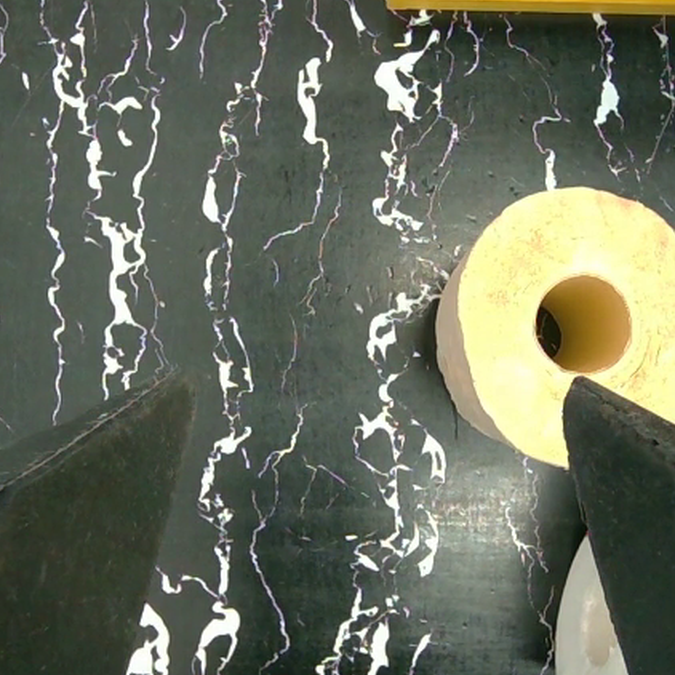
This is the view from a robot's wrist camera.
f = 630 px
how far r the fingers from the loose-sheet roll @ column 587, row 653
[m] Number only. 0.233
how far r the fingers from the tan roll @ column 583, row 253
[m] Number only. 0.142
